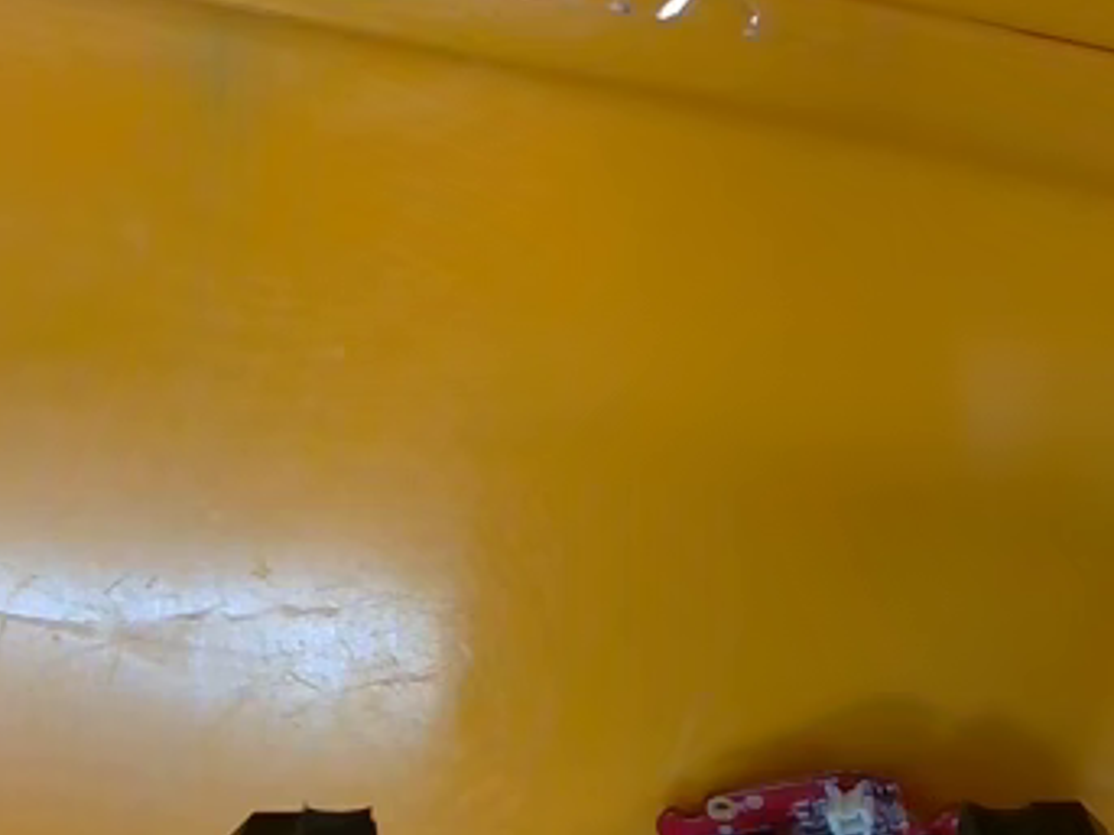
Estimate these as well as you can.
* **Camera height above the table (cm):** 20.9
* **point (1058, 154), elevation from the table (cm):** 6.3
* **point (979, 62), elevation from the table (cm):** 6.4
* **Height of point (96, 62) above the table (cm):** 0.0
